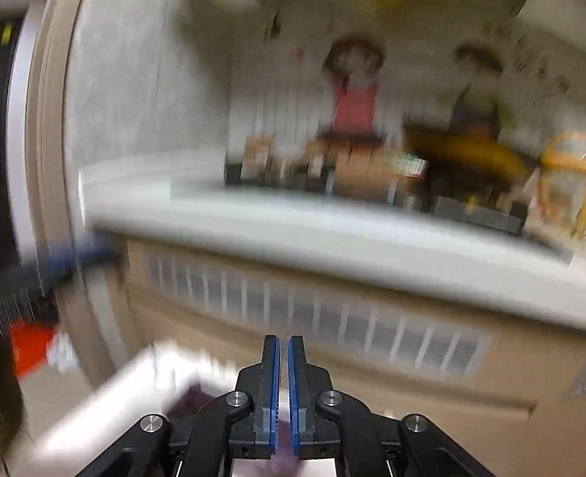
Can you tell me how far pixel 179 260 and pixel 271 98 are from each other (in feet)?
2.28

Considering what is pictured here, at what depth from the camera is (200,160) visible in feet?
2.89

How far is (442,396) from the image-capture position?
0.32 meters

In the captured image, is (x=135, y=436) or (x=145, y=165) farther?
(x=145, y=165)

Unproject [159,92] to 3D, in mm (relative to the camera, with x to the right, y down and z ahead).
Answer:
(-372, -430, 649)

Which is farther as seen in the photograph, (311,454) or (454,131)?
(454,131)

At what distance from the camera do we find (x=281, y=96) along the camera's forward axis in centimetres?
86.7

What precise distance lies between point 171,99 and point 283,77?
0.38m

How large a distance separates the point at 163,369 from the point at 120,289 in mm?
241

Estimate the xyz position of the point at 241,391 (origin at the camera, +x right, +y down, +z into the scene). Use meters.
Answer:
(-0.017, 0.052, 0.083)

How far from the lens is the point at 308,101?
0.84m

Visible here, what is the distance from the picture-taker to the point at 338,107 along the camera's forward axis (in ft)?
2.65

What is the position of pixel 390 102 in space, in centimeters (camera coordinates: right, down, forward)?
(29.5, -42.1, 73.7)

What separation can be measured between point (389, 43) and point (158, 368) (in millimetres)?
1066

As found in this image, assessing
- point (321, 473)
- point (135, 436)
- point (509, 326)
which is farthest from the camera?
point (321, 473)

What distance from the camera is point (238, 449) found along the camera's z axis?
0.06 m

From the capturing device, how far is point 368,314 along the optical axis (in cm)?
33.2

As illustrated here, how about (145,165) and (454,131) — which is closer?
(454,131)

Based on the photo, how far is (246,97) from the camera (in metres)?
0.92

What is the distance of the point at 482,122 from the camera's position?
633 mm

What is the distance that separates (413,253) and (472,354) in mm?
172

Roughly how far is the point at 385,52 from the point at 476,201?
564 mm

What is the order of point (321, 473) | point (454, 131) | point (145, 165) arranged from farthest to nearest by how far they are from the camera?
1. point (145, 165)
2. point (454, 131)
3. point (321, 473)
